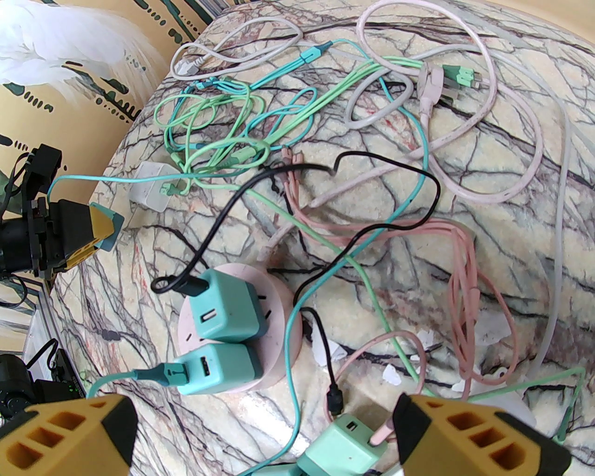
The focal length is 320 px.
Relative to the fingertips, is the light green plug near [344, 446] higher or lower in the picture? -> Lower
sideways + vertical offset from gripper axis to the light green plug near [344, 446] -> Right by 4.3 centimetres; down by 9.3 centimetres
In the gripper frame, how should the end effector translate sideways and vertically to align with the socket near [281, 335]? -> Right by 0.7 centimetres; down by 6.6 centimetres
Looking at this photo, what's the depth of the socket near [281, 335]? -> Around 20.6 centimetres
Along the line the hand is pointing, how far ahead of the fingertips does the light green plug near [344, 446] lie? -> Around 2.0 centimetres
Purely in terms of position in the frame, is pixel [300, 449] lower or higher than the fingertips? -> Lower
